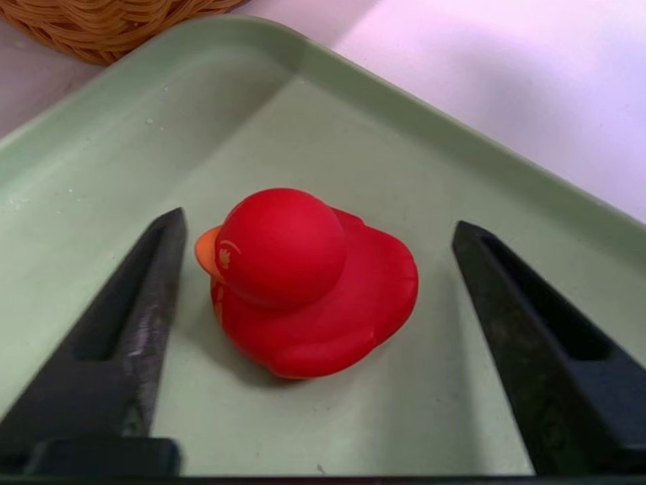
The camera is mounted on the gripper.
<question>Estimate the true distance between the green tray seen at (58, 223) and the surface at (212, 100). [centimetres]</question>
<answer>6.9</answer>
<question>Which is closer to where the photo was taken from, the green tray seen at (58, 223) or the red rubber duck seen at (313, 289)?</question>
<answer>red rubber duck</answer>
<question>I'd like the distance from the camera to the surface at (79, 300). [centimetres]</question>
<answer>11.1</answer>
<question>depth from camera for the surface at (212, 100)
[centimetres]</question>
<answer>15.6</answer>
